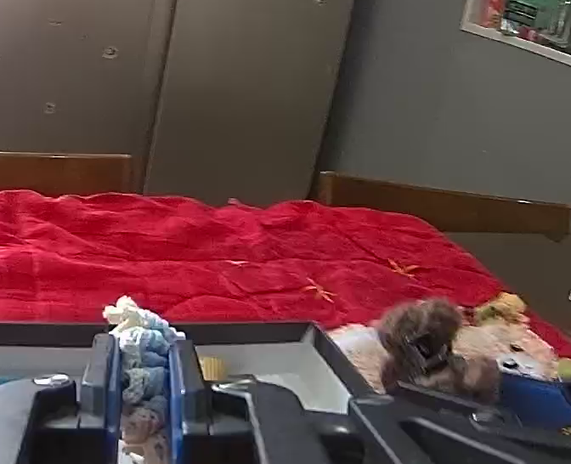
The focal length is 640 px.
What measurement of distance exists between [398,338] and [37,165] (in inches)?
19.37

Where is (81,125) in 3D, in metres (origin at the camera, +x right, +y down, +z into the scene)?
(-0.452, -0.239, 1.345)

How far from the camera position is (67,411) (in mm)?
98

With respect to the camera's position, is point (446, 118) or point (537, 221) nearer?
point (537, 221)

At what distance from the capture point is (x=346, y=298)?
52.3 cm

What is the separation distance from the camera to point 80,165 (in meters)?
0.634

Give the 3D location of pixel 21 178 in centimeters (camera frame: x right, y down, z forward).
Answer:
(-27.0, -5.5, 60.9)

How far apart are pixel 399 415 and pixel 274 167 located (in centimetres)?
153.9

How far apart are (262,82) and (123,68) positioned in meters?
0.350

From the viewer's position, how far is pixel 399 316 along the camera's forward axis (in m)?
0.246

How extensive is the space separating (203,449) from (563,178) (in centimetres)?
116.6

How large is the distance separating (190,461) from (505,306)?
522mm

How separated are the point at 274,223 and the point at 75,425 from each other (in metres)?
0.535

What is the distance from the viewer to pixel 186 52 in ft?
4.547

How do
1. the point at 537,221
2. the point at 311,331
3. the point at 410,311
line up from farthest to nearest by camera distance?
the point at 537,221 → the point at 311,331 → the point at 410,311

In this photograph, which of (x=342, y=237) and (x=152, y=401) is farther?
(x=342, y=237)

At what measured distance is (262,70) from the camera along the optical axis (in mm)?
1495

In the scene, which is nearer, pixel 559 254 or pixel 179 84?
pixel 559 254

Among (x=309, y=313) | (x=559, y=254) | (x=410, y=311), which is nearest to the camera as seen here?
(x=410, y=311)

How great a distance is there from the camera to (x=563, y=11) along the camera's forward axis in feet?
3.819

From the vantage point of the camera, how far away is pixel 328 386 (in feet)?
1.252

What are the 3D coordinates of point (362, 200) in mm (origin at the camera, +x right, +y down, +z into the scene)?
(101, -40, 825)

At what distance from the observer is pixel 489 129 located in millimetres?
1281
